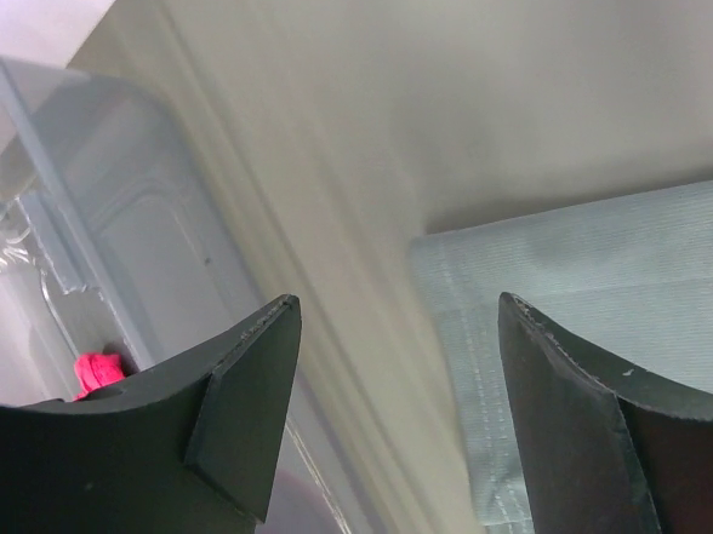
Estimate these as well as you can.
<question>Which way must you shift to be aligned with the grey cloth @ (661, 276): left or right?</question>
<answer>right</answer>
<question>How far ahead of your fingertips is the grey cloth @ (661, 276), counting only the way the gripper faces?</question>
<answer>13 millimetres</answer>
